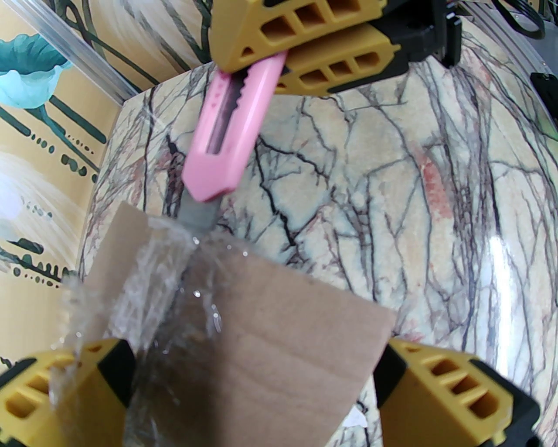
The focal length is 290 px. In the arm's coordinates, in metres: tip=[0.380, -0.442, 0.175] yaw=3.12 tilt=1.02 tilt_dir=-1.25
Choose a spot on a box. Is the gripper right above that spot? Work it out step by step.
Box: pixel (270, 349)
Going straight down, the gripper lands at: (238, 349)
Gap right in the picture ≈ 0.011 m
Gap up in the picture ≈ -0.001 m
Picture right, in the arm's axes = (cos(yaw), sin(yaw)) = (cos(3.12), sin(3.12)) = (-1.000, 0.022)
Picture up, in the arm's axes = (-sin(yaw), cos(yaw)) = (-0.022, -1.000)
Move = gap right · picture right + gap up · picture up = 0.011 · (-1.000, 0.022) + (-0.001) · (-0.022, -1.000) = (-0.011, 0.001) m
Target = tip + move = (0.380, -0.442) + (-0.011, 0.001) = (0.369, -0.441) m
Distance to move = √((-0.011)² + 0.001²) = 0.011 m
Lined up (within 0.02 m)? 0.011 < 0.02, so yes
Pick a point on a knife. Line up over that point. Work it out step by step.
Knife: pixel (226, 131)
Going straight down, the gripper lands at: (238, 349)
Gap right in the picture ≈ 0.010 m (measured parallel to the ground, though from here the point appears left of the landing spot)
Gap up in the picture ≈ 0.069 m
Picture right, in the arm's axes = (cos(yaw), sin(yaw)) = (cos(3.12), sin(3.12)) = (-1.000, 0.022)
Picture up, in the arm's axes = (-sin(yaw), cos(yaw)) = (-0.022, -1.000)
Move = gap right · picture right + gap up · picture up = 0.010 · (-1.000, 0.022) + 0.069 · (-0.022, -1.000) = (-0.012, -0.069) m
Target = tip + move = (0.380, -0.442) + (-0.012, -0.069) = (0.368, -0.511) m
Distance to move = √((-0.012)² + (-0.069)²) = 0.070 m
Lined up already (within 0.02 m)? 0.070 ≥ 0.02, so no
